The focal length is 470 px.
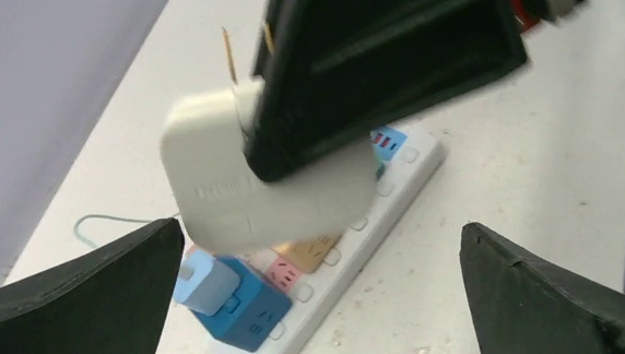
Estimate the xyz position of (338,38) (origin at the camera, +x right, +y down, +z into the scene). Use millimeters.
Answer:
(7, -35, 119)

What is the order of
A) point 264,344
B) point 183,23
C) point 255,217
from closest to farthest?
point 255,217 < point 264,344 < point 183,23

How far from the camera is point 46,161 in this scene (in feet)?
2.33

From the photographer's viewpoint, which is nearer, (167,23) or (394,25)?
(394,25)

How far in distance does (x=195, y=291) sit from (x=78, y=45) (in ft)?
1.74

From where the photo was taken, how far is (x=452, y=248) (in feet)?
1.44

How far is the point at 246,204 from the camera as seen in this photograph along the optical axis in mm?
148

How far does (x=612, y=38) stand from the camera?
18.63 inches

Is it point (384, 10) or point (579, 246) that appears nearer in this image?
point (384, 10)

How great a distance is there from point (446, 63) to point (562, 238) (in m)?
0.34

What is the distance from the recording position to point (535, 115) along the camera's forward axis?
46.7 cm

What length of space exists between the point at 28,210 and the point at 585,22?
0.77m

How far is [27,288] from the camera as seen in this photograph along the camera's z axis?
9.2 cm

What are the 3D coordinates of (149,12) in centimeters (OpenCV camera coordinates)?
(-28.3, -28.6, 83.3)

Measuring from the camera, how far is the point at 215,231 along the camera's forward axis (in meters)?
0.15

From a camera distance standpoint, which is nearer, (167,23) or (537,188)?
(537,188)

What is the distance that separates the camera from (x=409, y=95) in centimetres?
12.8

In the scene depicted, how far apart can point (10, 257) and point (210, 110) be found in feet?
2.26

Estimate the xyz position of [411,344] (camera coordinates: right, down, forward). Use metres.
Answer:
(0.087, 0.148, 0.412)

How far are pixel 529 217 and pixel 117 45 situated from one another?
26.85 inches

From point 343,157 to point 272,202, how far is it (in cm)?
2.6

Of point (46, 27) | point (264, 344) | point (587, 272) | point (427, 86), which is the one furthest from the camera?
point (46, 27)

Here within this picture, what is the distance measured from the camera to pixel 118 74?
793 millimetres
